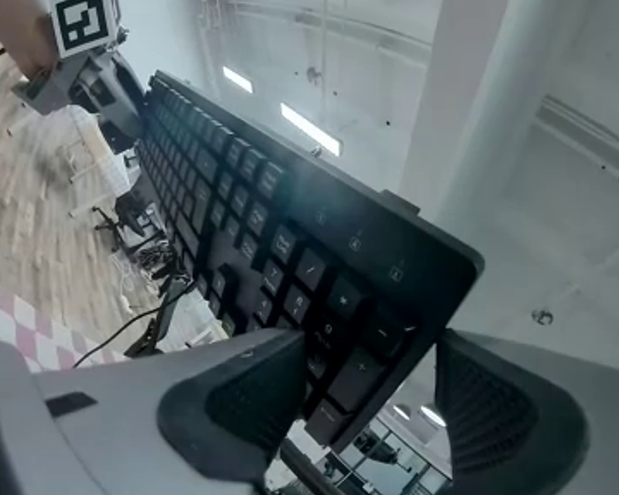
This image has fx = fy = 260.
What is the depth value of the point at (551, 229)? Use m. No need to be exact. 1.7
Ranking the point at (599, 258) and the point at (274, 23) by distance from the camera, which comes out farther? point at (274, 23)
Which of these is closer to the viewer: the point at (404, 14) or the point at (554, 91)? point at (554, 91)
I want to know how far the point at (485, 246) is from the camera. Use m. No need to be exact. 2.5
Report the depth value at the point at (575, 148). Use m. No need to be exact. 1.2
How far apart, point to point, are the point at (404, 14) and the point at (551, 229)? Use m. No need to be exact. 2.4
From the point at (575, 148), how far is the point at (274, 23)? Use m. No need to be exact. 4.6
